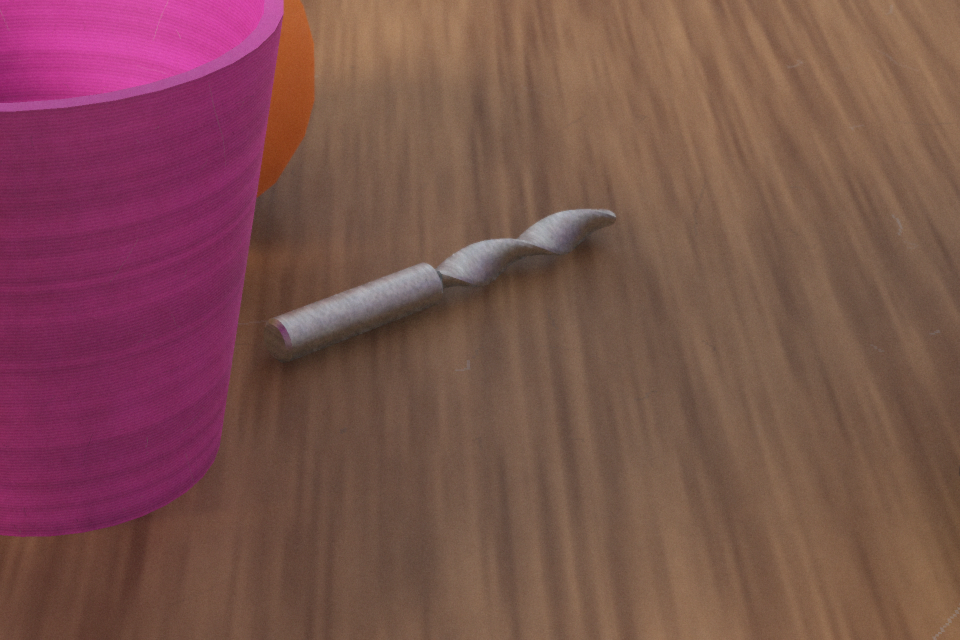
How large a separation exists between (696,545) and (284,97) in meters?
0.127

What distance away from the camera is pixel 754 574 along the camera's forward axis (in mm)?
338

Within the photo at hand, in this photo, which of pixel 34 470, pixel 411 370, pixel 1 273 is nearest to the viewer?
pixel 1 273

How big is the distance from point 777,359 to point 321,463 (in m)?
0.091

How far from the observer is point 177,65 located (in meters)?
0.362

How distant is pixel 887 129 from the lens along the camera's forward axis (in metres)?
0.492

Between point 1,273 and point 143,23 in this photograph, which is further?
point 143,23

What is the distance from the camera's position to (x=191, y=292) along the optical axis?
328mm

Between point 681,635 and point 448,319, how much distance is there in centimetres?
10.3

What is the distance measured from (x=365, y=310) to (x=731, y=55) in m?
0.168

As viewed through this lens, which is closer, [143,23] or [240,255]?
[240,255]

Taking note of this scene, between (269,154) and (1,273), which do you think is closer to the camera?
(1,273)

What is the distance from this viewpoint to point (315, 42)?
0.528 metres

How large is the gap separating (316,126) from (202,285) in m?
0.159

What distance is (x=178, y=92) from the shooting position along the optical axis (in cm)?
30.3

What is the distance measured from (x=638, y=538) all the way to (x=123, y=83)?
0.386 feet

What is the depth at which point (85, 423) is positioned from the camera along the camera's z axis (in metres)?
0.330

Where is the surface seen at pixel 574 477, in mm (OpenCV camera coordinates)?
(16, 27, 361)

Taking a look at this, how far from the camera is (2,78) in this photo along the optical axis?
0.368 m

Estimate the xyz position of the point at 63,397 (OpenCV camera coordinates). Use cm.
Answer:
(-6.3, 1.2, 32.5)

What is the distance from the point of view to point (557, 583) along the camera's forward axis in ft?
1.099

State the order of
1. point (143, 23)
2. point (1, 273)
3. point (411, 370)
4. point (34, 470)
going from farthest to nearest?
point (411, 370) > point (143, 23) > point (34, 470) > point (1, 273)

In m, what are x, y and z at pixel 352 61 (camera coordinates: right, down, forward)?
(-0.031, -0.063, 0.518)
